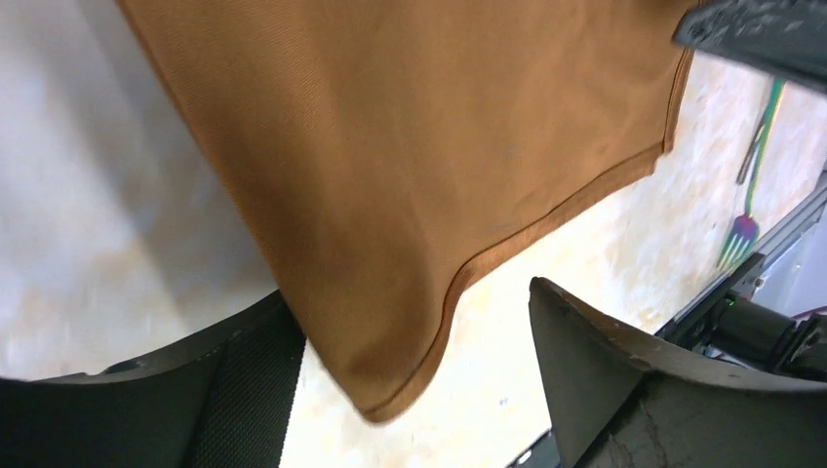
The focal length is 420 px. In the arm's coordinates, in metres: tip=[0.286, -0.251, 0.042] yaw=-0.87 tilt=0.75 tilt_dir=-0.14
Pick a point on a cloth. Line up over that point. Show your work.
Cloth: at (414, 127)
Going straight down, the gripper lands at: (393, 269)
Error right in the picture ≈ 0.013 m
Error up in the picture ≈ 0.052 m
Picture right, in the arm's axes = (cos(yaw), sin(yaw)) = (cos(-0.87), sin(-0.87)) = (0.645, -0.764)
Picture up, in the arm's axes = (-sin(yaw), cos(yaw)) = (0.764, 0.645)
Move = error right · picture right + error up · picture up = 0.013 · (0.645, -0.764) + 0.052 · (0.764, 0.645) = (0.048, 0.024) m
Goal = tip + move = (0.286, -0.251) + (0.048, 0.024) = (0.334, -0.227) m
Length of the move = √(0.048² + 0.024²) = 0.054 m
Lined up to begin with (within 0.02 m)? 0.054 ≥ 0.02, so no
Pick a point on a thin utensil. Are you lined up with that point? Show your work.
Thin utensil: at (745, 231)
Going straight down, the gripper lands at: (393, 269)
Error right in the picture ≈ 0.392 m
Error up in the picture ≈ -0.073 m, after correcting for the viewing angle (in raw pixels, the point is above the landing spot)
Picture right, in the arm's axes = (cos(yaw), sin(yaw)) = (cos(-0.87), sin(-0.87)) = (0.645, -0.764)
Picture up, in the arm's axes = (-sin(yaw), cos(yaw)) = (0.764, 0.645)
Move = error right · picture right + error up · picture up = 0.392 · (0.645, -0.764) + (-0.073) · (0.764, 0.645) = (0.197, -0.347) m
Goal = tip + move = (0.286, -0.251) + (0.197, -0.347) = (0.483, -0.598) m
Length of the move = √(0.197² + (-0.347)²) = 0.399 m
Lined up (within 0.02 m)? 0.399 ≥ 0.02, so no
